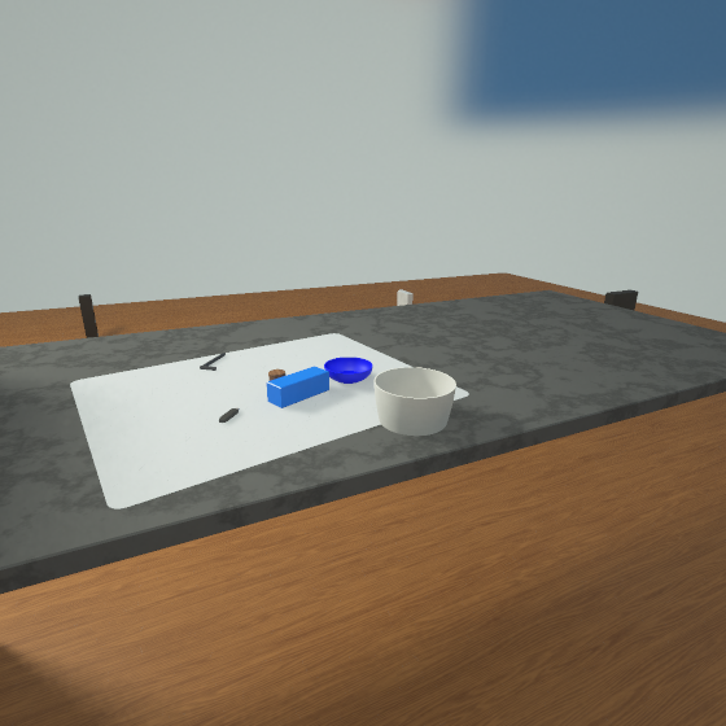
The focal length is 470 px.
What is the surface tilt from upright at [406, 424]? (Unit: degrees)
10

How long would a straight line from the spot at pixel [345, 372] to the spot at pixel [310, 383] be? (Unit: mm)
112

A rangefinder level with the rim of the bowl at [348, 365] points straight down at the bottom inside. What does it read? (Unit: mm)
22

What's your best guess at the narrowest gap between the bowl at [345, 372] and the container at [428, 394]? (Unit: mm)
83

